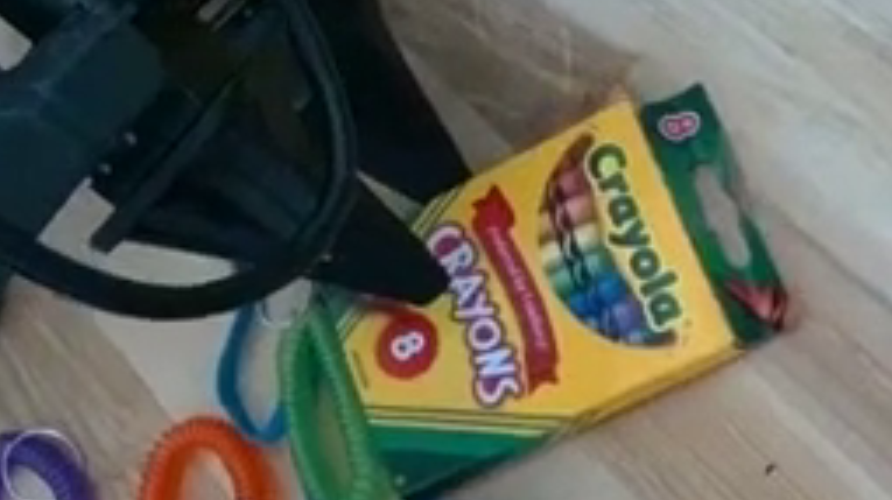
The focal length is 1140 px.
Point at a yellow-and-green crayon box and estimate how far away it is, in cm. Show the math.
Pixel: (613, 295)
Opposite edges: (496, 170), (609, 415)
Size in the image = √((609 - 496)² + (415 - 170)²) = 270 px
True size ≈ 7.1 cm
Distance from the camera = focal length · true size / size in the image = 1140 · 7.1 / 270 = 30.0 cm
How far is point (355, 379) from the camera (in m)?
0.30
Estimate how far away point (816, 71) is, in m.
0.29
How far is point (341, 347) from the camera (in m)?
0.31
